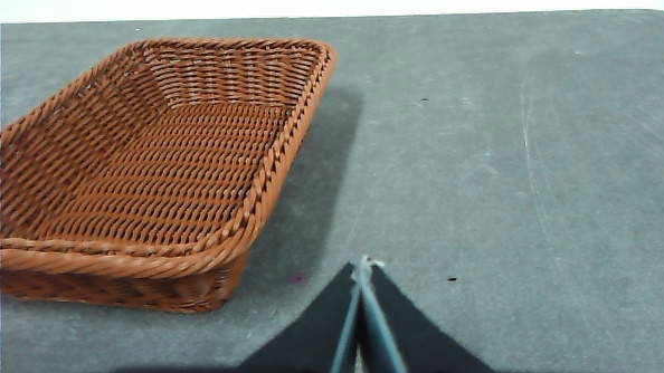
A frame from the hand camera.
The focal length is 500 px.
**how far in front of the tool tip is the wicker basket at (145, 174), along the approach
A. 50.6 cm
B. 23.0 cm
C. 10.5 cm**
B.

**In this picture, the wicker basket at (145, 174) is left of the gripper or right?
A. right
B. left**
B.

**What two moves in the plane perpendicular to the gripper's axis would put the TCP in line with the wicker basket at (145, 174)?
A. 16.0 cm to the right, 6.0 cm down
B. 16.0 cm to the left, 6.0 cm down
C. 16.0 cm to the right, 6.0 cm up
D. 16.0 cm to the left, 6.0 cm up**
B.

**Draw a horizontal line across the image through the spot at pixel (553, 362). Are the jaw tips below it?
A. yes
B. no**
B.

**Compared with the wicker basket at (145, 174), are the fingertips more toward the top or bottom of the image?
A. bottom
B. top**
A.

